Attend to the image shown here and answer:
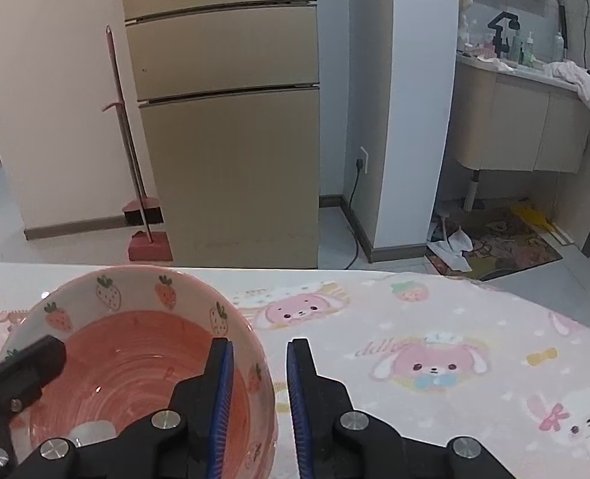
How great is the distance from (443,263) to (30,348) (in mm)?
1533

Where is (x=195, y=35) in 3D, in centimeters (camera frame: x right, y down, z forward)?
(-25.0, -54.8, 85.3)

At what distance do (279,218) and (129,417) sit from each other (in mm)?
1079

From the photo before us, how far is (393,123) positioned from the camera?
3.817 ft

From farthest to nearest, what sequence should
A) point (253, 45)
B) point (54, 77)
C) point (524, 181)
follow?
point (524, 181), point (54, 77), point (253, 45)

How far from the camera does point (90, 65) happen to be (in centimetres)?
123.3

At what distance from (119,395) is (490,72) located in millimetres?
1361

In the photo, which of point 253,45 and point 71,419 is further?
point 253,45

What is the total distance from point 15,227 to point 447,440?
233.9cm

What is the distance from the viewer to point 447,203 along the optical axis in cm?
186.2

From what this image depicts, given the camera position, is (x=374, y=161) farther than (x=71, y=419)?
Yes

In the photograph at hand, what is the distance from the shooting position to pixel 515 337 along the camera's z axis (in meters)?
0.251

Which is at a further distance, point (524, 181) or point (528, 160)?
point (524, 181)

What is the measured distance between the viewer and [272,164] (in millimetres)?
1104

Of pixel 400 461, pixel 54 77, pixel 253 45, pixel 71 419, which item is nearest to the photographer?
pixel 400 461

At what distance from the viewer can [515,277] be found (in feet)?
4.578

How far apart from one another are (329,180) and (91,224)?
119.2 cm

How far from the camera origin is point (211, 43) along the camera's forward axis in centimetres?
87.2

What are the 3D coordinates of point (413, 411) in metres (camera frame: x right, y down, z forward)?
(0.077, 0.106, 0.206)

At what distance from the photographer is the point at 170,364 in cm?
16.0

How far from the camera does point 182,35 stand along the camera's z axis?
2.776 feet

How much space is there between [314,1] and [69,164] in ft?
4.204

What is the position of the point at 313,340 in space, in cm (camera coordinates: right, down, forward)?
(1.4, 7.1, 25.6)
